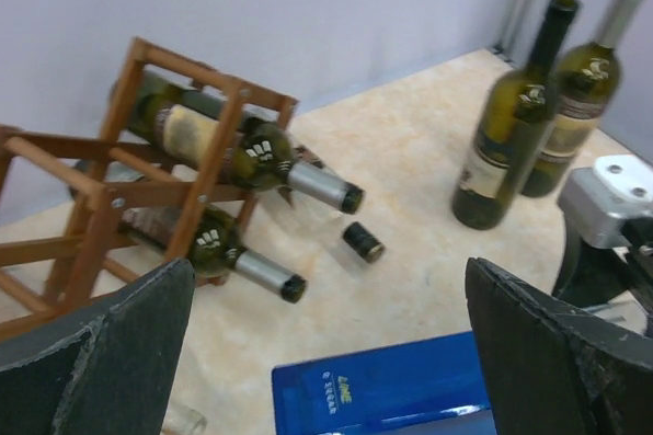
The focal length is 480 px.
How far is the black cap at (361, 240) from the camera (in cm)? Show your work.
True size ≈ 5.0 cm
Edges: (348, 227), (378, 257)
Size in pixels = sqrt((378 - 348)^2 + (257 - 227)^2) = 42 px
Distance = focal length * true size / size in pixels = 480 * 5.0 / 42 = 57.1 cm
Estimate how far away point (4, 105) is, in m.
0.529
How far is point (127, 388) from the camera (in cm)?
10.1
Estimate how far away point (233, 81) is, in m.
0.418
